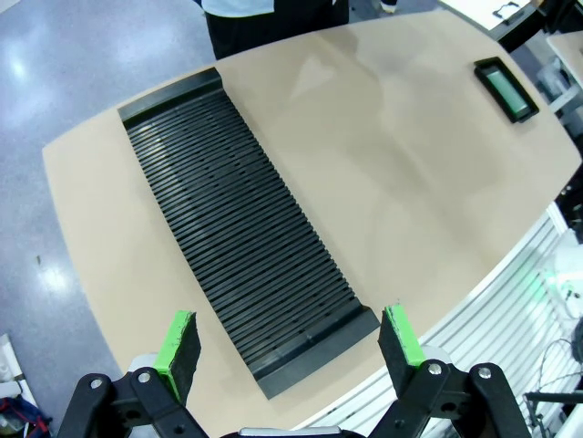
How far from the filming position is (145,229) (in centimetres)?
45.4

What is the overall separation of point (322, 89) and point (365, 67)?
0.414 feet

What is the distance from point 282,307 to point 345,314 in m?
0.087

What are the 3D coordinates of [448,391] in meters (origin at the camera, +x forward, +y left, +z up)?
(0.086, -0.049, -0.053)

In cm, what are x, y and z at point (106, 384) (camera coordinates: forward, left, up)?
(8.3, 5.8, -5.0)

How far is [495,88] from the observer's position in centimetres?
64.7

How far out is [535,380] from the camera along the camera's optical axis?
0.631 meters

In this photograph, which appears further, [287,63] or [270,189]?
[287,63]

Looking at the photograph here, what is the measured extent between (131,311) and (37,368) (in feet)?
3.485

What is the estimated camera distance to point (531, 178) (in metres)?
0.618

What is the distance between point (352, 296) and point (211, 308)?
19.6 cm

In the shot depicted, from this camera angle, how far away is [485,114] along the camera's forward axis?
0.646m

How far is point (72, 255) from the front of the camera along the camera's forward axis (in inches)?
16.80

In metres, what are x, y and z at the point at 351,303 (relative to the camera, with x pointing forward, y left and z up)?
(0.445, -0.083, -0.110)

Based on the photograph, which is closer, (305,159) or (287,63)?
(305,159)

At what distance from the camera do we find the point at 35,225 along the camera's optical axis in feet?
3.707

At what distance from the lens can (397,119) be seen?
590 millimetres

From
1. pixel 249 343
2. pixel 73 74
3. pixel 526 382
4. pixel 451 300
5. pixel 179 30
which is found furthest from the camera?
pixel 179 30

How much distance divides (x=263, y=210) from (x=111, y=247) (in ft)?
0.773

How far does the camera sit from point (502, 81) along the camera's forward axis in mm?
688

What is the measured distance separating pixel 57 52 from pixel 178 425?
2.272 meters

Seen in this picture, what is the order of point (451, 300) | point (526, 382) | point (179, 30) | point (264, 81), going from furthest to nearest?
1. point (179, 30)
2. point (526, 382)
3. point (264, 81)
4. point (451, 300)

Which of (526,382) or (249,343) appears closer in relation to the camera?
(249,343)
